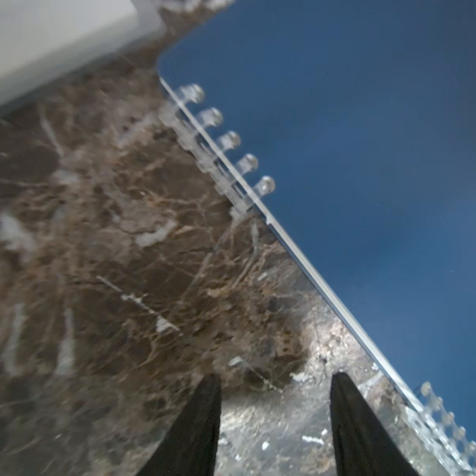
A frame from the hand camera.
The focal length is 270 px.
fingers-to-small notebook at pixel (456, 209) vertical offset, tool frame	up 4.6 cm
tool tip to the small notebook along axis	4.7 cm
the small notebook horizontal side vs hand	right
